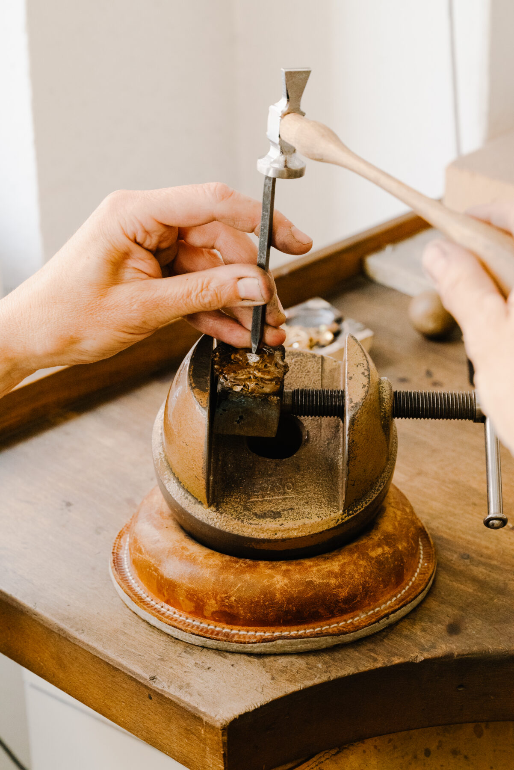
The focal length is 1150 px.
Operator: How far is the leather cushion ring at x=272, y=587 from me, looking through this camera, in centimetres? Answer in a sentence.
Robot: Measured from the camera, the leather cushion ring at x=272, y=587 is 62.5 centimetres away.
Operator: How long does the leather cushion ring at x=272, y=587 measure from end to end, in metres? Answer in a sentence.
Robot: The overall length of the leather cushion ring at x=272, y=587 works out to 0.175 metres.
